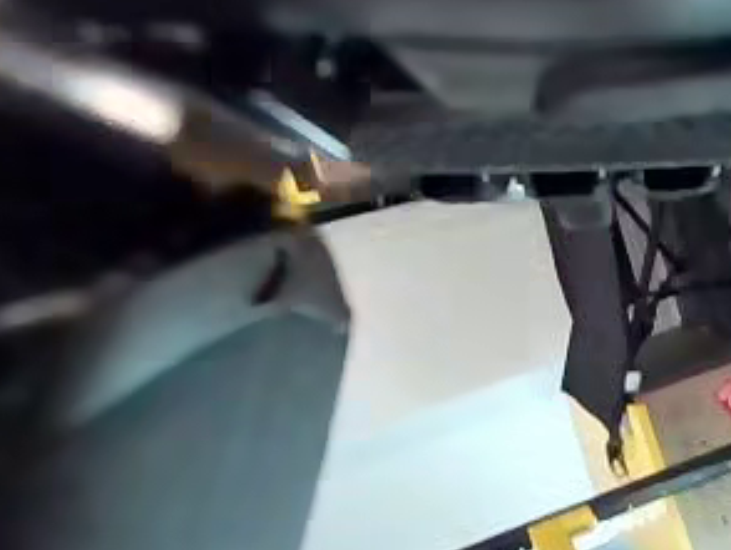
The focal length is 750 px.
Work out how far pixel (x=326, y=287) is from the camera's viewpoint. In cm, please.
8.2 cm.
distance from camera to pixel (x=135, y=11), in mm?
59 mm.
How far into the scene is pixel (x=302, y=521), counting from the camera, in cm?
8.5 cm.
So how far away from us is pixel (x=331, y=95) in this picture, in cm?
6.9 cm.
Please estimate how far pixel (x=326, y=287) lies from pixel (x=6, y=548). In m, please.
0.038 m.
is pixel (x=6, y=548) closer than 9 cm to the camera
Yes.
